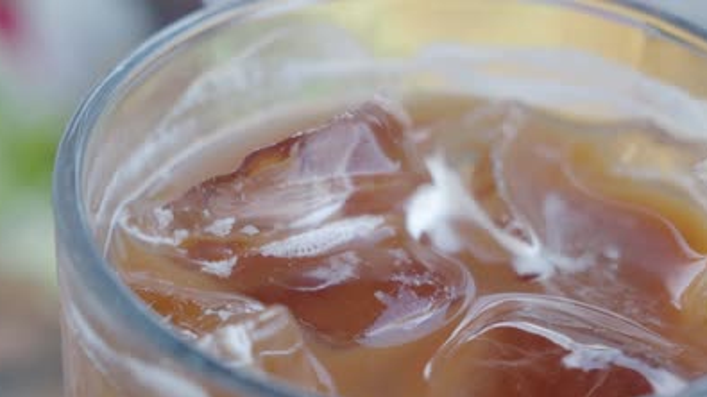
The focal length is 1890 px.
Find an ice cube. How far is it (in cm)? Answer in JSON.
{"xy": [326, 233], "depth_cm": 19.5}
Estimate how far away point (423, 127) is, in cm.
21.7
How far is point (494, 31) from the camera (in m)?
0.226
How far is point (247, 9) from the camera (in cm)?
21.0
